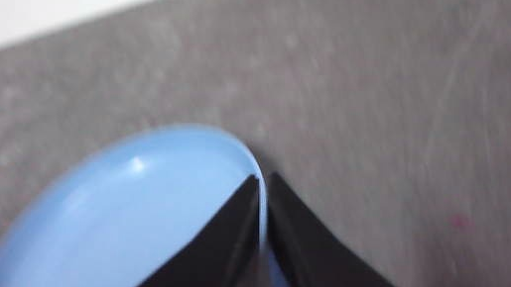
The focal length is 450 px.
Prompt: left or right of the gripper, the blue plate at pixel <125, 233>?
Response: The blue plate at pixel <125, 233>? left.

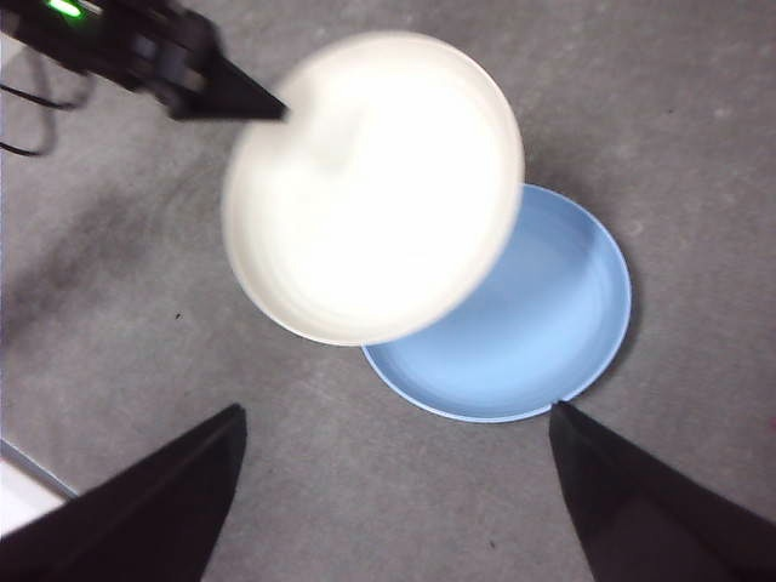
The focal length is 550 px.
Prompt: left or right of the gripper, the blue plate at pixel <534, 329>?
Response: The blue plate at pixel <534, 329>? right.

